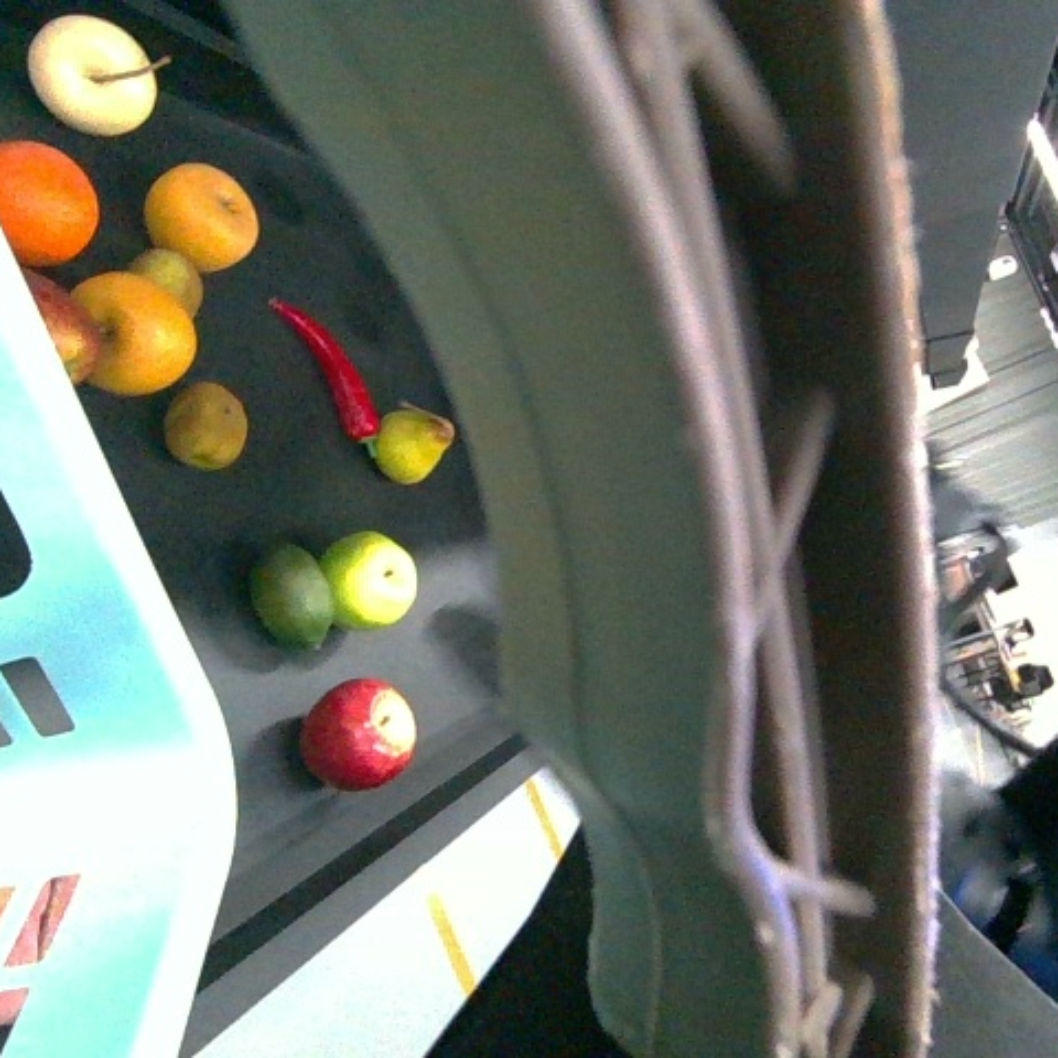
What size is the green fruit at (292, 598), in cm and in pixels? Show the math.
Actual size ≈ 7.6 cm
Opposite edges: (269, 551), (316, 646)
Apparent size = √((316 - 269)² + (646 - 551)²) = 106 px
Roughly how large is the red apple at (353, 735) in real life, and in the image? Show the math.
Actual size ≈ 7.8 cm
Opposite edges: (300, 735), (415, 735)
Apparent size = 415 - 300 = 115 px
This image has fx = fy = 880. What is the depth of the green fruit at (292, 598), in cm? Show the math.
Distance = focal length × actual size / apparent size = 880 × 7.6 / 106 = 63.1 cm
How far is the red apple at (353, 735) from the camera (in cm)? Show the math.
Distance = focal length × actual size / apparent size = 880 × 7.8 / 115 = 59.7 cm
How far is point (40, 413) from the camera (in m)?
0.179
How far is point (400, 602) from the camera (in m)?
0.686
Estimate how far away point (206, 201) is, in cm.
66.6
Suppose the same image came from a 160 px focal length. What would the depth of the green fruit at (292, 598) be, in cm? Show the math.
Distance = focal length × actual size / apparent size = 160 × 7.6 / 106 = 11.5 cm
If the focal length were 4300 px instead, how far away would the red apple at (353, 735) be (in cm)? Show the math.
Distance = focal length × actual size / apparent size = 4300 × 7.8 / 115 = 291.7 cm
